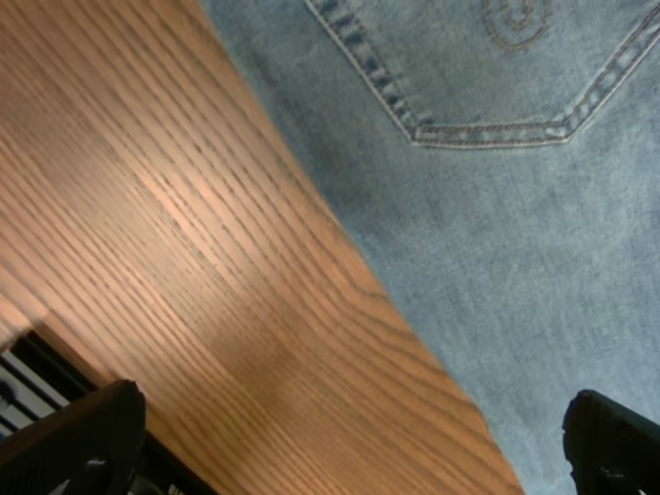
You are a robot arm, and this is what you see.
Along the approach direction, how far is the back pocket past the fingertips? I need it in meters.
0.131 metres.

In the wrist camera image, what side-to-side and up-down translation aligns the tool tip with the back pocket? I need it in meters.
Right: 0.057 metres, then up: 0.056 metres.

Does the end effector need a leftward or rightward shift to align with the jeans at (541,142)?
Right.

Along the direction of approach, how far does the jeans lie ahead of the tips? I need it in meters.
0.130 metres.

For the gripper to line up with the jeans, what vertical move in the end effector's frame is needed? I need it in meters.
Up: 0.027 metres.

